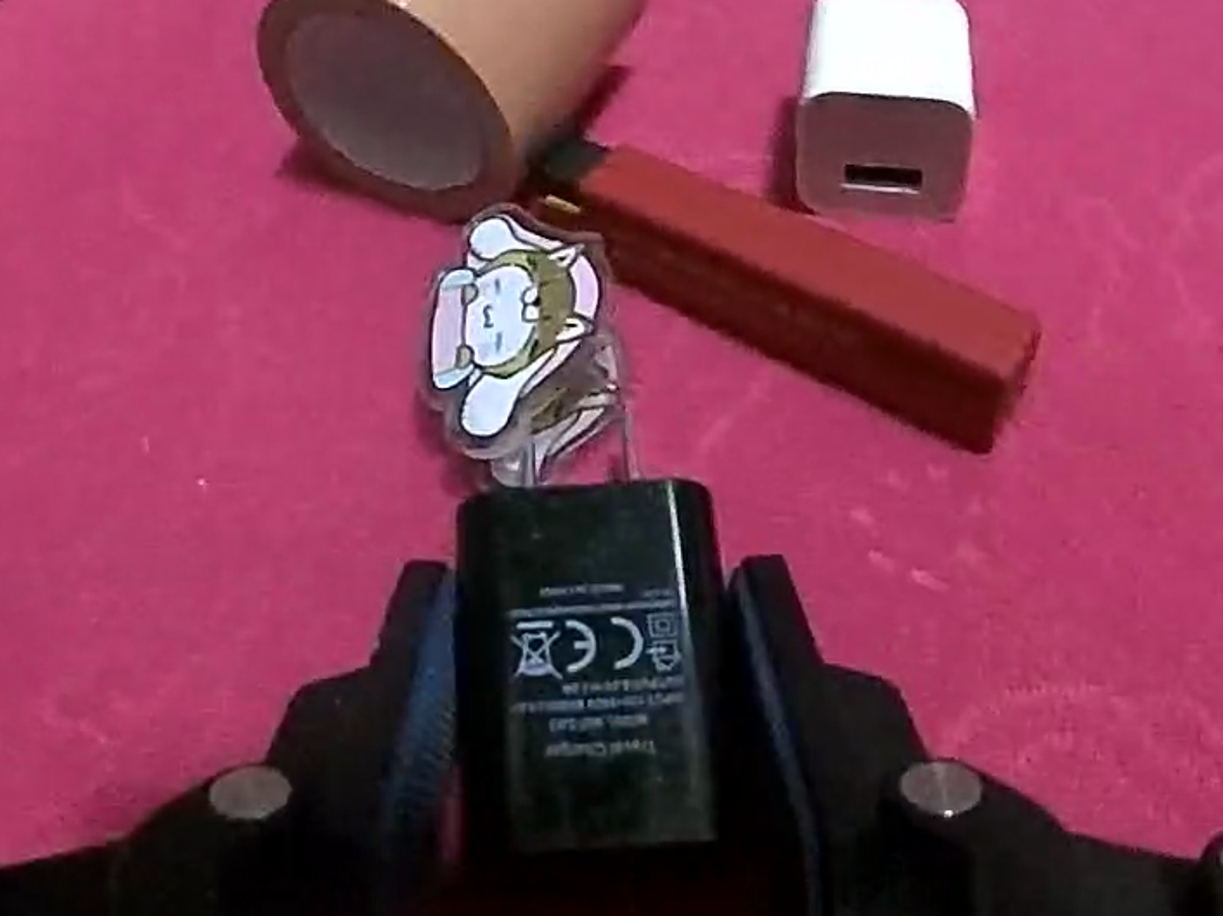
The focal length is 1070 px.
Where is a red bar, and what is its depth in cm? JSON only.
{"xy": [815, 303], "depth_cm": 14.0}
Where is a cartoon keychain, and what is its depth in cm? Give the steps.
Pixel: (520, 338)
Endpoints: (427, 347), (619, 347)
Apparent size = 619 - 427 = 192 px
Physical size ≈ 2.7 cm
Distance from the camera = focal length * physical size / apparent size = 1070 * 2.7 / 192 = 15.0 cm
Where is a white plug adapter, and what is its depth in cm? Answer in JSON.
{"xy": [887, 104], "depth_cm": 15.0}
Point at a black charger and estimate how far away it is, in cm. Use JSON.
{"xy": [593, 667], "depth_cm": 10.6}
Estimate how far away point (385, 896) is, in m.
0.073
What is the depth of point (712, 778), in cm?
10.0
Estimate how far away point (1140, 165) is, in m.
0.166
